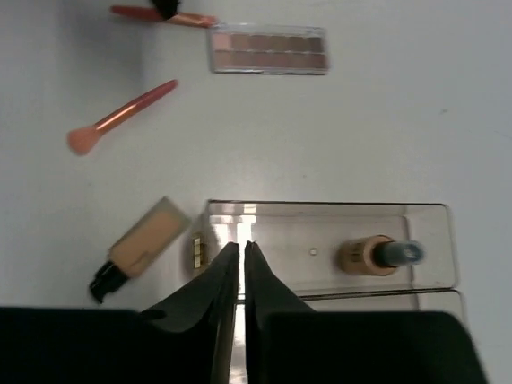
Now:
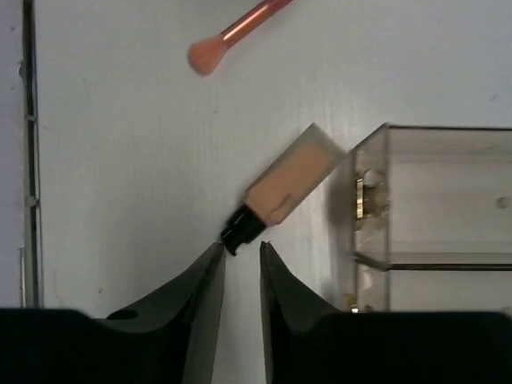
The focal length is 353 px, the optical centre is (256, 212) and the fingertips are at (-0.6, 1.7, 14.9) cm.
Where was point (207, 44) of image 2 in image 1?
[83, 132]
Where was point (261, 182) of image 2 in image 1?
[123, 241]
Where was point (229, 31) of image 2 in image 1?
[102, 123]
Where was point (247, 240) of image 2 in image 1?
[112, 289]
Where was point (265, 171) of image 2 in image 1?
[128, 233]
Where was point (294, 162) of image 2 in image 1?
[149, 226]
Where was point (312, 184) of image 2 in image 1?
[165, 242]
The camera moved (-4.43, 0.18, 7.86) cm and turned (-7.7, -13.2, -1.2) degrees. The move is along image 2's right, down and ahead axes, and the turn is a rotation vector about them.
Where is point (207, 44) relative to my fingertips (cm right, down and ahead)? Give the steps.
Same point in image 1: (83, 132)
Lens distortion: small
Corrected for the turn = (83, 132) rotated by (7.7, 13.2, 1.2) degrees = (173, 86)
Parallax in y = 86 − 44 = 42 px
Pixels from centre = 86 − 212 = -126 px
Depth = (focal length × move down − pixels from centre × move ahead) / parallax = (353 × 0.18 − (-126) × 7.86) / 42 = (63.54 − (-990.36)) / 42 = 1053.9 / 42 = 25.1 cm
Right of the camera = (x − centre x) × depth / focal length = (207 − 256) × 25.1 / 353 = -3.5 cm
Down from the camera = (y − centre y) × depth / focal length = (44 − 212) × 25.1 / 353 = -11.9 cm
From the fingertips = (right, down, depth) − fingertips = (-3.5, -11.9, 25.1) − (-0.6, 1.7, 14.9) = (-2.9, -13.6, 10.2) cm
Between the fingers? no
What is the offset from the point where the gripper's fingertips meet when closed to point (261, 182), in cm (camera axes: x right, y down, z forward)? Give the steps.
Same point in image 1: (123, 241)
Lens distortion: small
Corrected for the turn = (123, 241) rotated by (7.7, 13.2, 1.2) degrees = (210, 191)
Parallax in x = 210 − 261 = -51 px
Pixels from centre = 210 − 256 = -46 px
Depth = (focal length × move right − pixels from centre × move ahead) / parallax = (353 × (-4.43) − (-46) × 7.86) / (-51) = (-1563.79 − (-361.56)) / (-51) = -1202.23 / (-51) = 23.6 cm
Right of the camera = (x − centre x) × depth / focal length = (261 − 256) × 23.6 / 353 = 0.3 cm
Down from the camera = (y − centre y) × depth / focal length = (182 − 212) × 23.6 / 353 = -2.0 cm
From the fingertips = (right, down, depth) − fingertips = (0.3, -2.0, 23.6) − (-0.6, 1.7, 14.9) = (0.9, -3.7, 8.7) cm
Between the fingers? no
